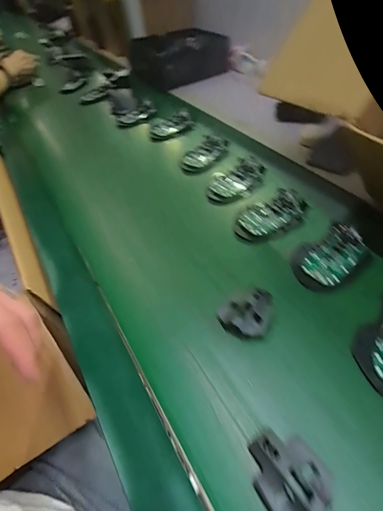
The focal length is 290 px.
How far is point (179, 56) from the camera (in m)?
0.770
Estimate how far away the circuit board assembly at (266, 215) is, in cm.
42.4
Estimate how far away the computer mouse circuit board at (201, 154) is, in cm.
55.6
